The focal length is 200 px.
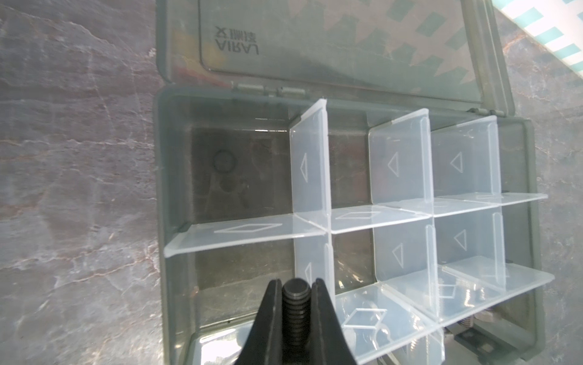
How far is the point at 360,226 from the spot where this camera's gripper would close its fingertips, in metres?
0.046

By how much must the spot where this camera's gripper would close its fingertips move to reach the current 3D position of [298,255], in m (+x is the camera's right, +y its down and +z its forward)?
(0.003, 0.000, 0.048)

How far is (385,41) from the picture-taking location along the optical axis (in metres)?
0.187

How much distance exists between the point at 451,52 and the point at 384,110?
0.166 meters

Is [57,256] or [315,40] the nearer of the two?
[57,256]

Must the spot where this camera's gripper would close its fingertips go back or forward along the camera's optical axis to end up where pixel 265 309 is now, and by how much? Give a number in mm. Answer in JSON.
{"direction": "back", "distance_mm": 22}

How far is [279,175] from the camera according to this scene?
0.150 metres

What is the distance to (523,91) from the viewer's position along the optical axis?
276mm

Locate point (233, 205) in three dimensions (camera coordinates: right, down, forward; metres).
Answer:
(-0.043, 0.018, 0.139)

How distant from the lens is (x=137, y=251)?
4.86 inches

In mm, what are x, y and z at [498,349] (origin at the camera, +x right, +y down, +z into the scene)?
(175, 140, 175)

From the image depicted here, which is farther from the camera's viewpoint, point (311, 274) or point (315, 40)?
point (315, 40)

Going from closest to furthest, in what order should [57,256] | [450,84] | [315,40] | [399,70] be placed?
1. [57,256]
2. [315,40]
3. [399,70]
4. [450,84]

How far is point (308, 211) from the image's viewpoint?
12.5 cm

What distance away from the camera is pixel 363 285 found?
17.2cm

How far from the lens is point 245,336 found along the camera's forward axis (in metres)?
0.125

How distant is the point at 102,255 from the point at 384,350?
0.166 meters

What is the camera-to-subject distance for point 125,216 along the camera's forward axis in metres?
0.122

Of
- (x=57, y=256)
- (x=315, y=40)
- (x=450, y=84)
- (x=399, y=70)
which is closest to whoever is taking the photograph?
(x=57, y=256)

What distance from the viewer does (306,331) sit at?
7.1 cm

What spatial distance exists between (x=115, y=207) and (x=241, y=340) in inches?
4.14

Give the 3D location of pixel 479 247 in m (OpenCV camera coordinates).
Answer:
(0.149, 0.054, 0.164)

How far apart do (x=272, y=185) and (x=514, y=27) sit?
15.24 inches

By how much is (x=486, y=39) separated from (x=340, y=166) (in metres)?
0.223

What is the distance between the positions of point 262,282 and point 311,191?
0.251ft

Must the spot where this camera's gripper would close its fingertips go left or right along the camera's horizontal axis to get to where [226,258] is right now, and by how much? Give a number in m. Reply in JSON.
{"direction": "left", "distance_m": 0.046}

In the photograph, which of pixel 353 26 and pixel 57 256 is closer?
pixel 57 256
